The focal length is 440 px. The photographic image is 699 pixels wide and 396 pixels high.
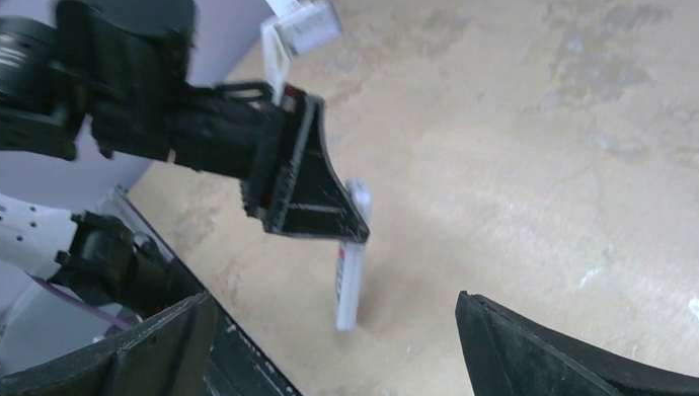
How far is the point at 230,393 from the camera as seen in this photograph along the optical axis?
0.444m

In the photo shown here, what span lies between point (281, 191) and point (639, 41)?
0.400 m

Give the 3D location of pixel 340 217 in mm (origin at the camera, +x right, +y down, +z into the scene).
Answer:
(-7, 15, 332)

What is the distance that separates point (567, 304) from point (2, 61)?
0.419m

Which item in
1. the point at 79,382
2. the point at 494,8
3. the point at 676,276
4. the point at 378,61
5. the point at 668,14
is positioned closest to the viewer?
the point at 79,382

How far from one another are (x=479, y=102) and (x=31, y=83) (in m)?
0.414

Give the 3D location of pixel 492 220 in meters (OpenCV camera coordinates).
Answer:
(0.136, 0.021, 0.419)

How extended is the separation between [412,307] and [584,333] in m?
0.142

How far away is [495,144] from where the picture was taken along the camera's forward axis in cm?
46.1

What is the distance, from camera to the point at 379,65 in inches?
24.19

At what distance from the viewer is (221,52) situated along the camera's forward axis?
2.616ft

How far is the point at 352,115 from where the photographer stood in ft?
1.921

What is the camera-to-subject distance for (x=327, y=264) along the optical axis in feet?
1.570

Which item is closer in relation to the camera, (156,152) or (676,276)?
(156,152)

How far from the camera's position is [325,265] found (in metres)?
0.479

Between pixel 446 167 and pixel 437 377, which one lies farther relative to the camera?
pixel 446 167

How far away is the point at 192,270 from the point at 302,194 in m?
0.327

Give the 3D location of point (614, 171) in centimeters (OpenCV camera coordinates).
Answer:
(23.3, -2.3, 39.0)

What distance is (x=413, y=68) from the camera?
579 millimetres

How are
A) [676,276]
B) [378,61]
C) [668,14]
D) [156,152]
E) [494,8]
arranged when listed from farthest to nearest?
[378,61] > [494,8] > [668,14] > [676,276] > [156,152]

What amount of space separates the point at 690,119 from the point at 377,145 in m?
0.303

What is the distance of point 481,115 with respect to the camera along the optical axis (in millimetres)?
489

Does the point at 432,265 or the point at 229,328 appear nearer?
the point at 432,265
